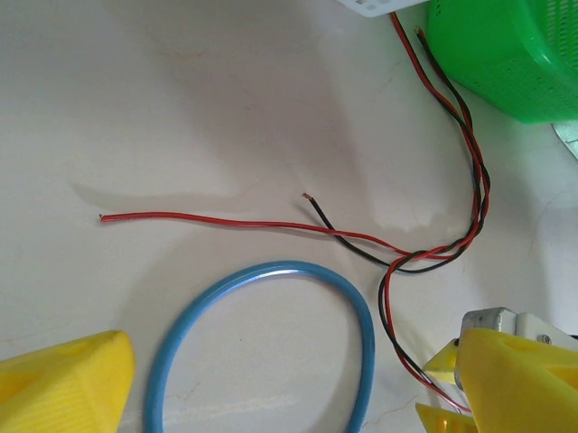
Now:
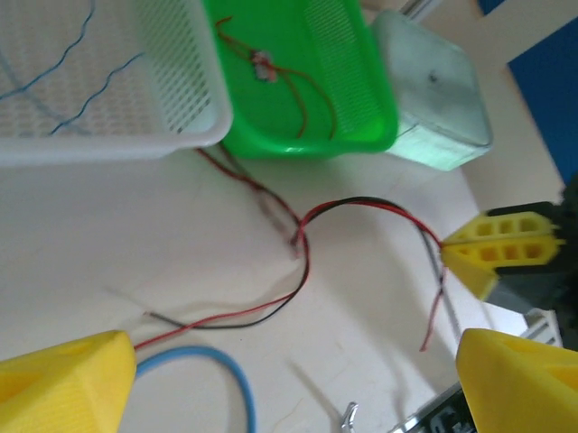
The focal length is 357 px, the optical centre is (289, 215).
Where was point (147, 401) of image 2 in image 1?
[260, 317]
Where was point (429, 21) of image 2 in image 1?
out of view
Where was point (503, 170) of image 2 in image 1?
out of view
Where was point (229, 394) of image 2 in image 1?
[349, 353]
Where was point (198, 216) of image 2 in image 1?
[379, 113]
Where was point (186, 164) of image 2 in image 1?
[385, 45]
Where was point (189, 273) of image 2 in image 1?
[351, 178]
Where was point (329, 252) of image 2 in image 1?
[489, 232]
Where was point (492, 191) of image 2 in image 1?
out of view
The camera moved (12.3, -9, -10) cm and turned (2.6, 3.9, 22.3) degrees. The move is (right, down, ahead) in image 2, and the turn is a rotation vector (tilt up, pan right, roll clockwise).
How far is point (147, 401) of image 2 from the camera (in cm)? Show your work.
In image 1: (260, 317)
Lens distortion: small
Corrected for the turn = (260, 317) rotated by (-2.6, -3.9, -22.3) degrees = (280, 343)
Shift in x = 280 − 147 = 133 px
Pixels from centre = 280 − 289 = -9 px
Depth = (focal length × move right − pixels from centre × move ahead) ÷ shift = (357 × 12.3 − (-9) × (-10)) ÷ 133 = (4391.1 − 90) ÷ 133 = 4301.1 ÷ 133 = 32.3 cm
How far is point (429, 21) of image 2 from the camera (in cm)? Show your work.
In image 1: out of view, so can't triangulate
Depth by eye ≈ 81.0 cm
